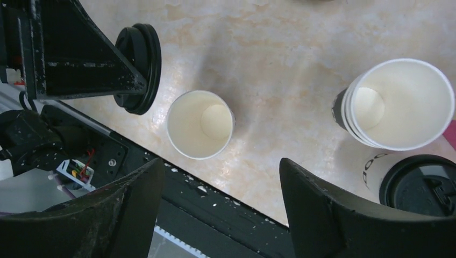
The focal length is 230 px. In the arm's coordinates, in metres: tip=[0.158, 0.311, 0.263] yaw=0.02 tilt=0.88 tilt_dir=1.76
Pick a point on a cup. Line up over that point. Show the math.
Cup: at (200, 117)
Spot straight below the gripper: (254, 141)
Offset right in the image ≈ -0.092 m
Offset up in the image ≈ 0.041 m
Image right, in the arm's axes = (cos(yaw), sin(yaw)) = (cos(0.02), sin(0.02)) = (1.000, 0.020)
Image up, in the arm's axes = (-sin(yaw), cos(yaw)) = (-0.020, 1.000)
Move = offset right × image right + offset up × image up = -0.092 × (1.000, 0.020) + 0.041 × (-0.020, 1.000) = (-0.093, 0.039) m
New position = tip + move = (0.158, 0.311) + (-0.093, 0.039) = (0.065, 0.350) m
Distance to move = √((-0.093)² + 0.039²) = 0.101 m
Lined up already (within 0.02 m)? 0.101 ≥ 0.02, so no
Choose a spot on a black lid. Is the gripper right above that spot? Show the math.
Black lid: at (418, 184)
Spot straight below the gripper: (254, 141)
Offset right in the image ≈ 0.183 m
Offset up in the image ≈ -0.036 m
Image right, in the arm's axes = (cos(yaw), sin(yaw)) = (cos(0.02), sin(0.02)) = (1.000, 0.020)
Image up, in the arm's axes = (-sin(yaw), cos(yaw)) = (-0.020, 1.000)
Move = offset right × image right + offset up × image up = 0.183 × (1.000, 0.020) + (-0.036) × (-0.020, 1.000) = (0.184, -0.032) m
New position = tip + move = (0.158, 0.311) + (0.184, -0.032) = (0.342, 0.279) m
Distance to move = √(0.184² + (-0.032)²) = 0.187 m
Lined up (within 0.02 m)? 0.187 ≥ 0.02, so no
